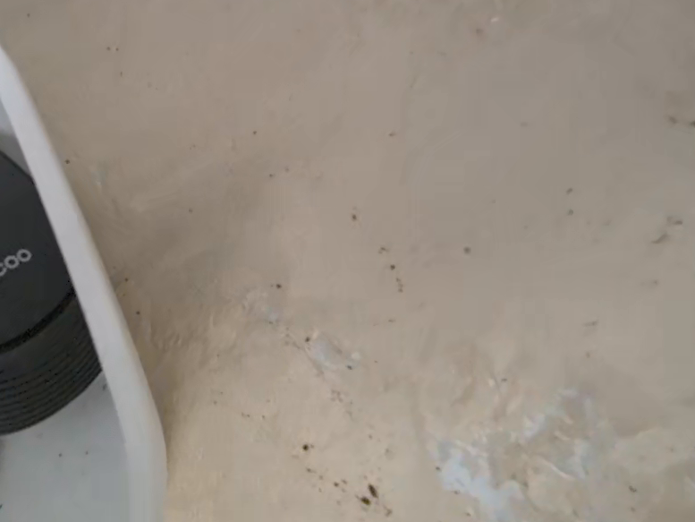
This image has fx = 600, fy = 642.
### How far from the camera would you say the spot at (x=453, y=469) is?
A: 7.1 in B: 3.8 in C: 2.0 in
A

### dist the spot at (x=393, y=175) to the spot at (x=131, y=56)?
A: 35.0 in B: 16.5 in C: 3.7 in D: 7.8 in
C

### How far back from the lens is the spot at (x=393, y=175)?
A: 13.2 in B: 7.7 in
B

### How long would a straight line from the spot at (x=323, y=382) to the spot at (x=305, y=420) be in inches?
0.4 in

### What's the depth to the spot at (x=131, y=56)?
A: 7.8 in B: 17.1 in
A

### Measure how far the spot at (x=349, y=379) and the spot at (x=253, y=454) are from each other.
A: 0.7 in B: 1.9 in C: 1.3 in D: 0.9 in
C

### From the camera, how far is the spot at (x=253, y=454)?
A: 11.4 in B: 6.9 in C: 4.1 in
B

